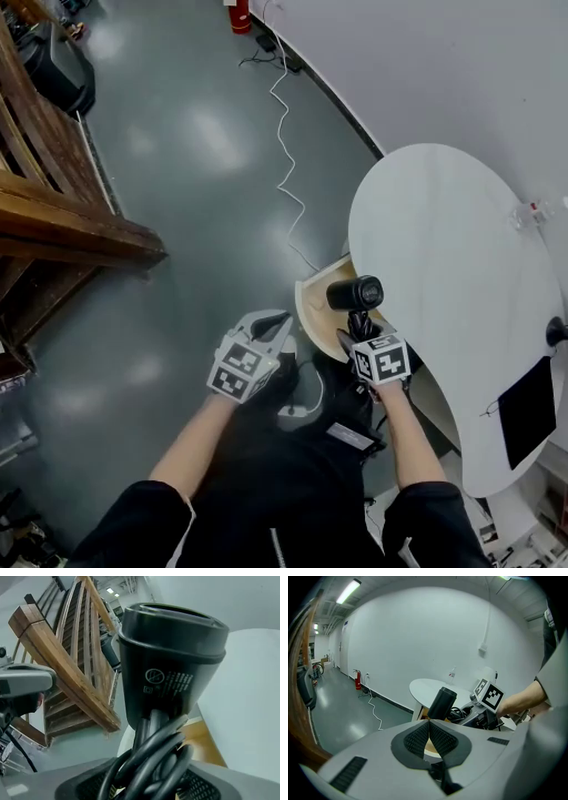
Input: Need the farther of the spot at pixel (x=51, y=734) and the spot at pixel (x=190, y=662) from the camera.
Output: The spot at pixel (x=51, y=734).
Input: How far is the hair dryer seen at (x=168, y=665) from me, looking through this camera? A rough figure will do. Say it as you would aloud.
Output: Seventy millimetres.
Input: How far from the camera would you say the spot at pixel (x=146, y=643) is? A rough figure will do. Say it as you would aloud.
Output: Sixty-seven millimetres.
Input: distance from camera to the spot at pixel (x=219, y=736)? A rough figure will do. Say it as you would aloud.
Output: One hundred seven millimetres.
